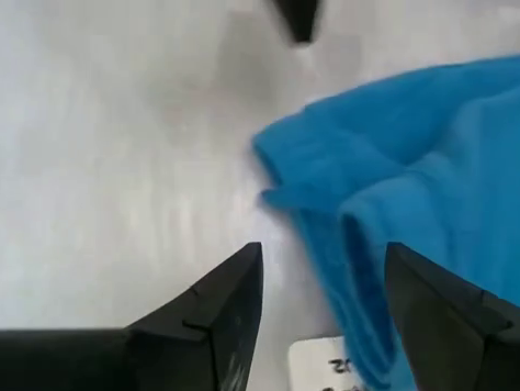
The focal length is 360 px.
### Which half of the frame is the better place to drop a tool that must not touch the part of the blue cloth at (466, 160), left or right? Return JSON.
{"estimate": "left"}

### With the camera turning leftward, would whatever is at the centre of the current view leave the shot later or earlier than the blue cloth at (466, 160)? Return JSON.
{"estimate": "later"}

